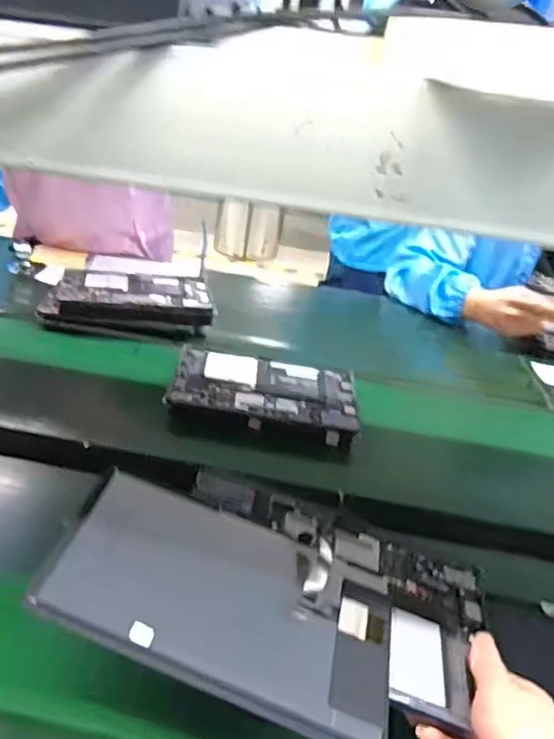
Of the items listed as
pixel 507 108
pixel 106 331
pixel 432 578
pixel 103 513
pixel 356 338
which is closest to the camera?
pixel 507 108

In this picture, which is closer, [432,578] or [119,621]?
[119,621]

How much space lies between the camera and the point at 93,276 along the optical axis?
3.507 feet

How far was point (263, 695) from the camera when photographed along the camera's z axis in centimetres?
40.6

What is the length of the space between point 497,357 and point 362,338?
1.780ft

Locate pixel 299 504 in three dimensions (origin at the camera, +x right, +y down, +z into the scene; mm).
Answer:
(17, 122, 571)

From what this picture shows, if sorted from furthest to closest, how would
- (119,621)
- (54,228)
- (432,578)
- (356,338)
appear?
1. (356,338)
2. (54,228)
3. (432,578)
4. (119,621)

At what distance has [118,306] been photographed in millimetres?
999

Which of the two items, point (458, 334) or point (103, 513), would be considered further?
point (458, 334)

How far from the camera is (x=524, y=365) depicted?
116.7cm

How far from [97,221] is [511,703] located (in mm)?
1114

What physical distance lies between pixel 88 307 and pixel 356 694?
2.436 ft

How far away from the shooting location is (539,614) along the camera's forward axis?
644 mm

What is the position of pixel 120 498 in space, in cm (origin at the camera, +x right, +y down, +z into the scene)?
(-12.9, 10.5, 49.8)

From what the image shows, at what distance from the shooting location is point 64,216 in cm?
123.2

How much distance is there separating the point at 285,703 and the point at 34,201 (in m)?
1.055

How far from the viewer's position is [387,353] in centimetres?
164.0

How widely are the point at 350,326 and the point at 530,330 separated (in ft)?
2.359

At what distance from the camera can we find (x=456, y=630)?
516 mm

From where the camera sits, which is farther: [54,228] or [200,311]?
[54,228]

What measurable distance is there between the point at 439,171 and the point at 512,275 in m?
1.242

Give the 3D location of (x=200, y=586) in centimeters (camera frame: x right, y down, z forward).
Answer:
(-5.9, 16.4, 46.6)

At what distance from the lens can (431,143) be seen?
9.47 inches
